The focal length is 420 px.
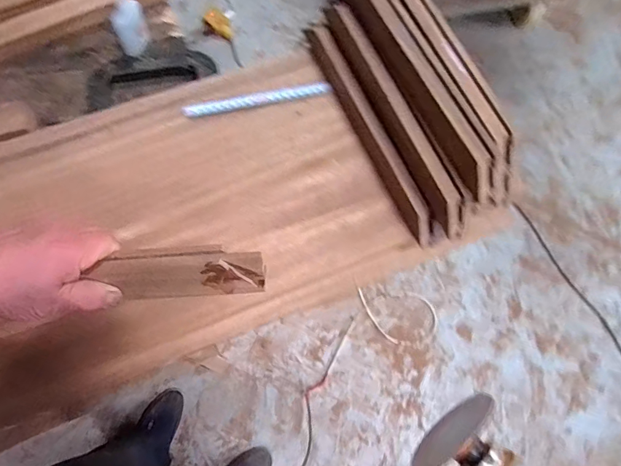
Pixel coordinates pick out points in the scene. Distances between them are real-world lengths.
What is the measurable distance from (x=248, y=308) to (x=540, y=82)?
1.695 meters

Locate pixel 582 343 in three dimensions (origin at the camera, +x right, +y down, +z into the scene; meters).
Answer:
(0.864, 0.353, 1.433)

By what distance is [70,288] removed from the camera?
1.073 ft

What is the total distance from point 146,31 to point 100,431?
103.3 cm

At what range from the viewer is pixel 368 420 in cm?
125.6

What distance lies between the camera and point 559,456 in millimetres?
1317

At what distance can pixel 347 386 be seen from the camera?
126.6 centimetres

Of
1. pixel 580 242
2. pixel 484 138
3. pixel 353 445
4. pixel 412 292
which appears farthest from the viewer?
pixel 580 242

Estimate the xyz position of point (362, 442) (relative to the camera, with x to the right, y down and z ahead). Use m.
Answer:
(0.146, 0.601, 1.236)

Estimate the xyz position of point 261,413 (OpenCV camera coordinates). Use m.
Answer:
(-0.144, 0.521, 1.217)

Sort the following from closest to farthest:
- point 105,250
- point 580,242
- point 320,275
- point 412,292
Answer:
point 105,250, point 320,275, point 412,292, point 580,242

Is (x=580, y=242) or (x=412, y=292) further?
(x=580, y=242)

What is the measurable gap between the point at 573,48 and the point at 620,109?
30.3 cm

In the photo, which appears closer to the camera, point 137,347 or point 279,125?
point 137,347

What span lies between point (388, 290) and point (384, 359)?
8.27 inches

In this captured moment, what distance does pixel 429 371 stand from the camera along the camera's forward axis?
1322mm

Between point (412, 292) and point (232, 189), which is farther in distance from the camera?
point (412, 292)

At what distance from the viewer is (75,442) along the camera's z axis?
1130 mm

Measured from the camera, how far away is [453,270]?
1425mm

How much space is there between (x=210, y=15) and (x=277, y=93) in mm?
1173

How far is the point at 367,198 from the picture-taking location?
1.740ft

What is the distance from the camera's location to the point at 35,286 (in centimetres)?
31.1

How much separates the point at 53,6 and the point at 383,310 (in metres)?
1.125
